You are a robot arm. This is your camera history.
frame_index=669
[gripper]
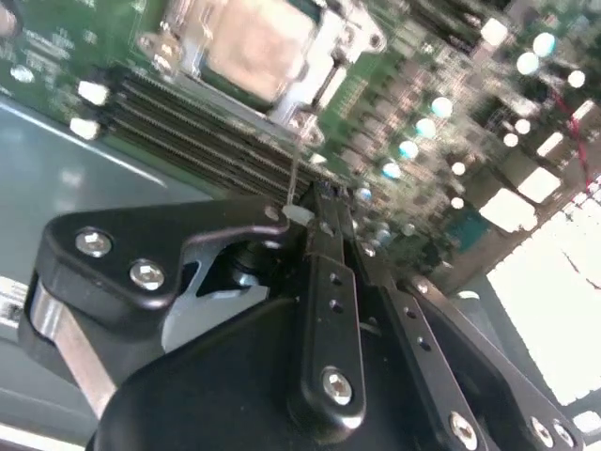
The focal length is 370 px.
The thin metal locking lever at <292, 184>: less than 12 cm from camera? nope
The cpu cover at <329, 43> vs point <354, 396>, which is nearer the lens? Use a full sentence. Of the cpu cover at <329, 43> and point <354, 396>, the shallower in depth is point <354, 396>.
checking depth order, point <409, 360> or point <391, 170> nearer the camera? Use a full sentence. In the comparison between point <409, 360> and point <391, 170>, the closer to the camera is point <409, 360>.
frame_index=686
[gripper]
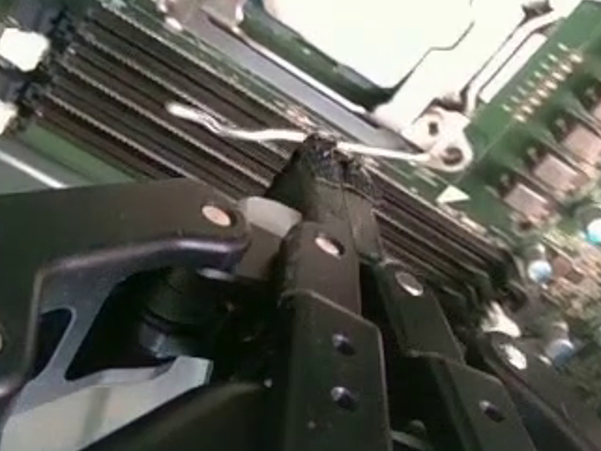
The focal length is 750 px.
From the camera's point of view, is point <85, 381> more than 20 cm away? nope
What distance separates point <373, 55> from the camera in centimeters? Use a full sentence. Seen from the camera, point <373, 55> lies at a depth of 17.5 cm.
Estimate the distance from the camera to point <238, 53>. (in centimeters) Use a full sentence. From the viewpoint of this photo, point <238, 53> is 18.2 cm away.
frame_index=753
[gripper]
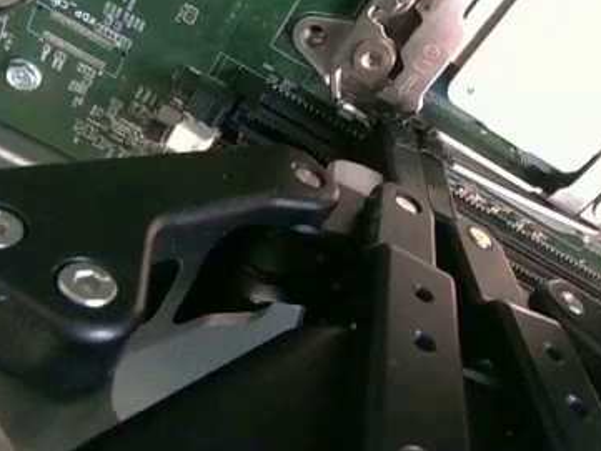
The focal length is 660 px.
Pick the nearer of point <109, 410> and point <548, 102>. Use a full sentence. Point <109, 410> and point <548, 102> differ in depth, and the closer of them is point <109, 410>.
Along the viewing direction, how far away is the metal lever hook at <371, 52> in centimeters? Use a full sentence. The photo places the metal lever hook at <371, 52> at a depth of 13.8 cm.
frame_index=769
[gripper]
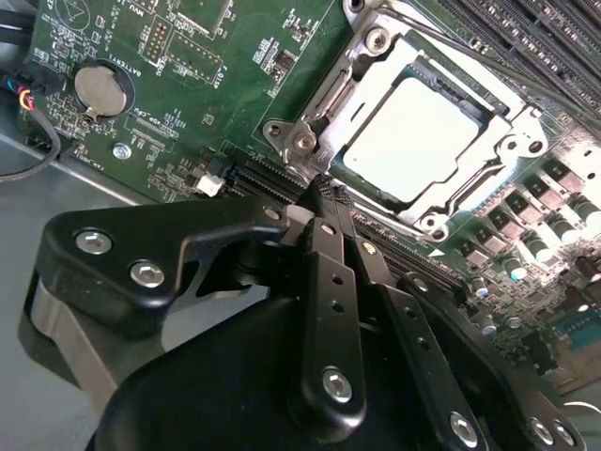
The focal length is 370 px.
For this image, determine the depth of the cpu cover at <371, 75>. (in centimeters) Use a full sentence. Seen from the camera, the cpu cover at <371, 75> lies at a depth of 13.5 cm.
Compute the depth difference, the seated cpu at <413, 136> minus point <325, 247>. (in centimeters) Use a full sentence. How much farther the seated cpu at <413, 136> is than point <325, 247> from the camera: 3.8 cm.
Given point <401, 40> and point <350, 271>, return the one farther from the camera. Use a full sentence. Of point <401, 40> and point <350, 271>, the camera is farther from point <401, 40>.
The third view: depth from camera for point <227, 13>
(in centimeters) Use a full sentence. The camera sees point <227, 13> at a depth of 14.2 cm.
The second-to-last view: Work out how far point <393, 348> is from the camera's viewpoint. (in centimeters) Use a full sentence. The camera sees point <393, 348> at a depth of 7.8 cm.
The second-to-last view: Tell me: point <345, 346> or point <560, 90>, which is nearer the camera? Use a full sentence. For point <345, 346> versus point <560, 90>, closer to the camera is point <345, 346>.
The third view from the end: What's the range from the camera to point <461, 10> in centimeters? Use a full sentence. Measured from the camera, point <461, 10> is 17.0 cm away.
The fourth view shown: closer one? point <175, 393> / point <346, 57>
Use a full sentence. Looking at point <175, 393> and point <346, 57>, what sits nearer the lens is point <175, 393>.
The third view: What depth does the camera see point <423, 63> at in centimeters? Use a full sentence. The camera depth at point <423, 63> is 13.6 cm.
